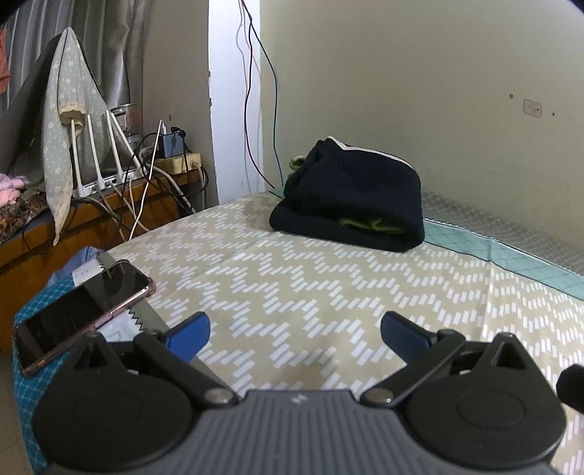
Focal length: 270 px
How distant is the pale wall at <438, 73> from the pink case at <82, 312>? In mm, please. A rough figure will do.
My estimate is 559 mm.

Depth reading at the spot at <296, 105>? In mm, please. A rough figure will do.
Maybe 529 mm.

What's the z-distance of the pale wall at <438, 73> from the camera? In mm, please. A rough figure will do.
Somewhere near 329 mm.

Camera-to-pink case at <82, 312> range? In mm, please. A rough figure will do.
168 mm, roughly.

